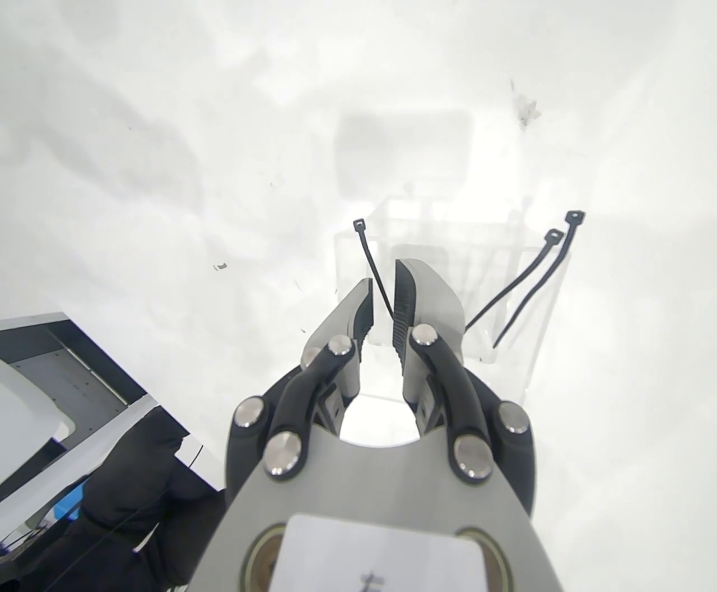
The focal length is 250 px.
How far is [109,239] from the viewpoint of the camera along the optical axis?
196 millimetres

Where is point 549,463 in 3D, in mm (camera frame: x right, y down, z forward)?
(124, 137, 183)

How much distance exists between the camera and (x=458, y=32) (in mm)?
107

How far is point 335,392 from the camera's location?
0.252 ft

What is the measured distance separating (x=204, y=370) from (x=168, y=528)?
111.3cm

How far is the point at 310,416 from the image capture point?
66 millimetres

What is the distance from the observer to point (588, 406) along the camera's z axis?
0.159m

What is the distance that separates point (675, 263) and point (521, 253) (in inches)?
2.67

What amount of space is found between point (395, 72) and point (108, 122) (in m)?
0.185

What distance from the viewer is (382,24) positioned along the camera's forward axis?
0.112 meters

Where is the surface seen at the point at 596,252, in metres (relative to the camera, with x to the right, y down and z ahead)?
(0.110, -0.012, 0.127)

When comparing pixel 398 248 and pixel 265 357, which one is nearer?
pixel 398 248

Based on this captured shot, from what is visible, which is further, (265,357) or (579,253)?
(265,357)

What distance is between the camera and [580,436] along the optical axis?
169 millimetres

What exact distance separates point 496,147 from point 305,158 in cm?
10.1

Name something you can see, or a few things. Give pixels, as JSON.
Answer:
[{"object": "black zip tie", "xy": [372, 263]}, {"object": "small clear box", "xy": [521, 337]}]

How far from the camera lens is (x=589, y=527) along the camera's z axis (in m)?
0.197

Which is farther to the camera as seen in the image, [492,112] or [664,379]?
[664,379]
